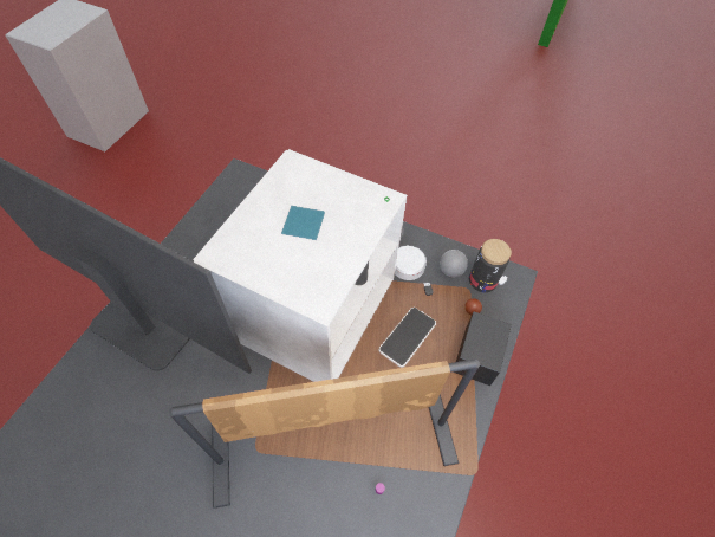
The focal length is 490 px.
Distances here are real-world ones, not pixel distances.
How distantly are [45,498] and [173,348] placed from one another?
351 mm

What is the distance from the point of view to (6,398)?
1.870 m

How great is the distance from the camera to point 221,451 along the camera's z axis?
96.4cm

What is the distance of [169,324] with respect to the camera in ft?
3.355

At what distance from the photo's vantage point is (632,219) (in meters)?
2.424

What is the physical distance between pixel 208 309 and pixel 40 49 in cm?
202.9

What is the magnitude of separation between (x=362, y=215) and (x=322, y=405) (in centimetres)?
35.7

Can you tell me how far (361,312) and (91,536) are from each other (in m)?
0.670

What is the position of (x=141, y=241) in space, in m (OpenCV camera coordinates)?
(-0.315, -0.039, 0.711)

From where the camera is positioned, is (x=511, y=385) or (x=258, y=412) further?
(x=511, y=385)

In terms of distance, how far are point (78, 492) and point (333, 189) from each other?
0.752 m

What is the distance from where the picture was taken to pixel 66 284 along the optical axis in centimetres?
214.8

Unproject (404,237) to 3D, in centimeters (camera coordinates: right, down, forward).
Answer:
(12.3, -8.2, 127.6)

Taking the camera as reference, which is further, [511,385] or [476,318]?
[511,385]

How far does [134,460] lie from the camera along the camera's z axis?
962 millimetres

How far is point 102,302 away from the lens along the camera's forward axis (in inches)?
82.86

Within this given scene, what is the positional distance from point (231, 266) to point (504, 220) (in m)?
1.826

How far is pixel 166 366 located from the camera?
3.485ft

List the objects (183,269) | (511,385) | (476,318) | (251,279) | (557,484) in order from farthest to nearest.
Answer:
(511,385), (557,484), (476,318), (251,279), (183,269)

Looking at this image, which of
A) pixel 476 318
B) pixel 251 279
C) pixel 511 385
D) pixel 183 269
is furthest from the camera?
pixel 511 385

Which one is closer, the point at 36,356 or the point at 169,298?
the point at 169,298

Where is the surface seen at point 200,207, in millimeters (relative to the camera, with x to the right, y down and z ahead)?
(-423, -164, 1314)

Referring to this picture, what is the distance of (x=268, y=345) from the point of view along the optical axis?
3.330ft
